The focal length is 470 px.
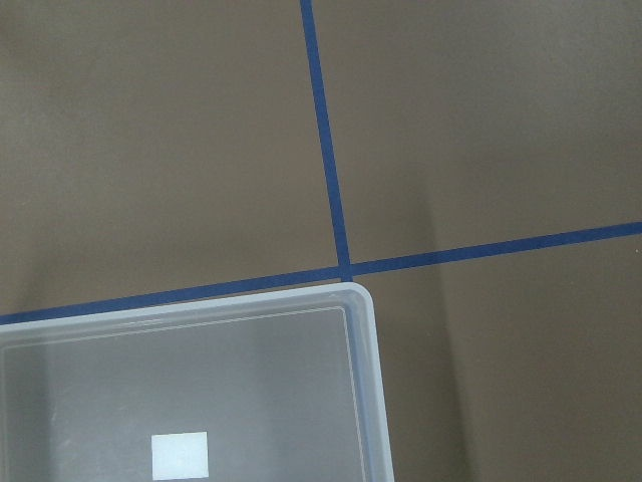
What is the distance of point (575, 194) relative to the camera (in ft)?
1.307

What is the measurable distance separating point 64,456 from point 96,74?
0.333 m

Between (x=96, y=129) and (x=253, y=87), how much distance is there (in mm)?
145

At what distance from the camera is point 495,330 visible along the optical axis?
1.269ft

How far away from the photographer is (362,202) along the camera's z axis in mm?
403

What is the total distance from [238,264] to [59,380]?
17.8cm

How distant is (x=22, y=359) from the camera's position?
39.5 centimetres

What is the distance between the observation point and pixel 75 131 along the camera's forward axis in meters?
0.420

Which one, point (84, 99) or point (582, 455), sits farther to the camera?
point (84, 99)

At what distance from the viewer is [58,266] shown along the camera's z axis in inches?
15.94

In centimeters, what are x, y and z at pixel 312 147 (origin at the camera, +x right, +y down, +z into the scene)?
(-0.8, -8.5, 41.1)

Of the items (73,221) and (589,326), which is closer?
(589,326)

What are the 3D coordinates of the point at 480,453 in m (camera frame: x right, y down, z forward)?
(0.128, 0.169, 0.376)

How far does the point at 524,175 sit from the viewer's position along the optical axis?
402 millimetres

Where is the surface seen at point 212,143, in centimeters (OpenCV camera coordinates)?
(-9.7, -8.9, 41.4)

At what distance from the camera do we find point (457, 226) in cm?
39.8

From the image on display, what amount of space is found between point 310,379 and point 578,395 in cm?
21.8

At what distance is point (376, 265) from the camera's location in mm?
397

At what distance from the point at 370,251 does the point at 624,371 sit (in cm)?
22.8

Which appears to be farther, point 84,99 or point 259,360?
point 84,99

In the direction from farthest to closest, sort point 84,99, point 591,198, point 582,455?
point 84,99 > point 591,198 > point 582,455

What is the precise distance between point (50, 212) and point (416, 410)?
35.8 centimetres

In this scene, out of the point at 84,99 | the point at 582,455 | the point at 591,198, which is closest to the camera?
the point at 582,455
